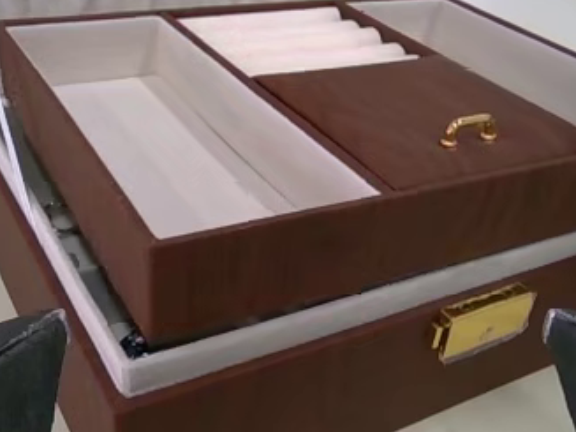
Point (513, 148) closer than 400 millimeters to the lens? Answer: yes
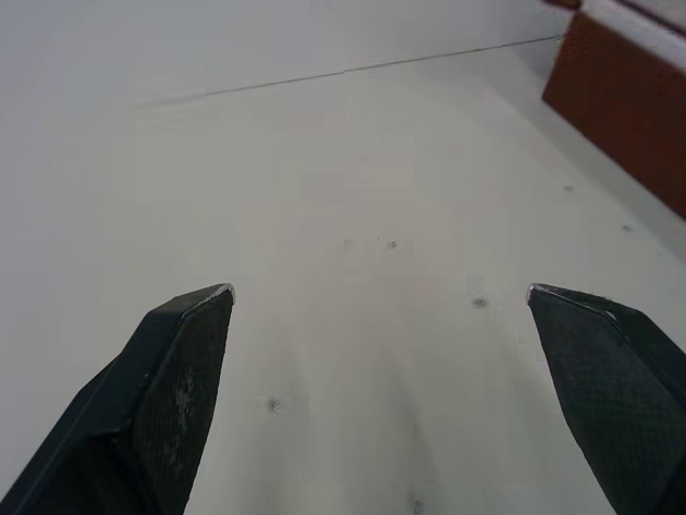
Point (583, 145) closer than 460 millimeters to the lens? Answer: yes
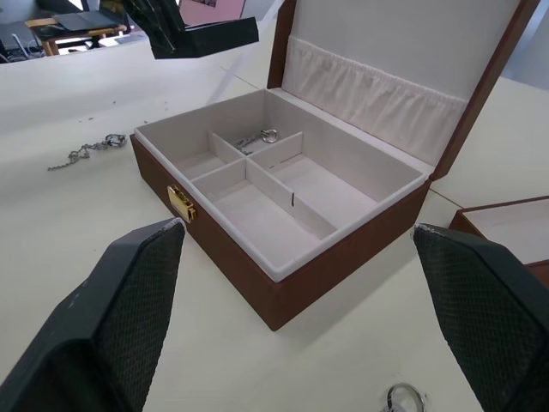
Point (172, 208) closer than 500 millimeters to the lens? Answer: yes
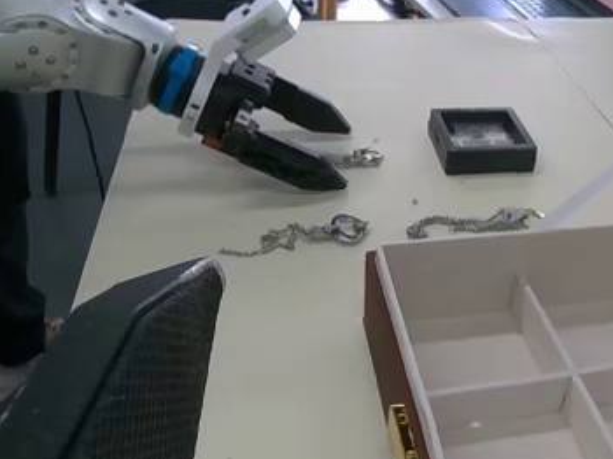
Point (76, 368) closer than 200 millimeters to the lens? Answer: yes
